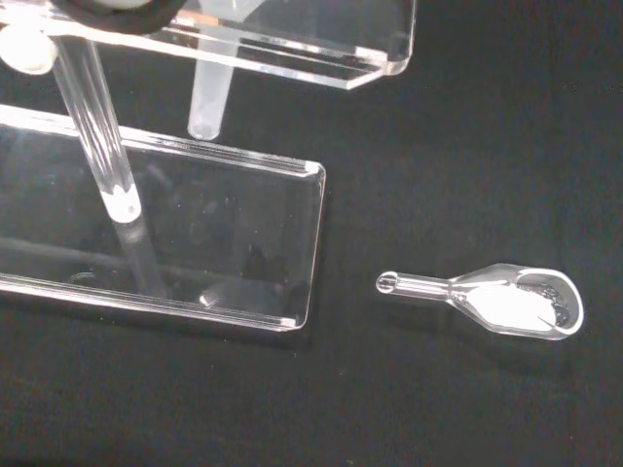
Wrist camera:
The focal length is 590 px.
depth of pixel [66, 390] Answer: 0.270 meters
What's the extra depth of pixel [316, 87] beyond pixel [184, 244]? Answer: 0.054 meters
Which of the base plate near [215, 234] or pixel [520, 118] is the shorter distance from the camera? Answer: The base plate near [215, 234]
Looking at this photo, what's the depth of pixel [303, 208]? Answer: 0.323 meters
Could you work out the distance between pixel [292, 347] and the base plate near [215, 234]? Answer: 0.071 meters
What is the Euclidean distance between pixel [66, 390] and pixel [435, 449]? Answer: 0.172 meters
What's the distance from my viewpoint to pixel [435, 449]? Answer: 0.283 meters
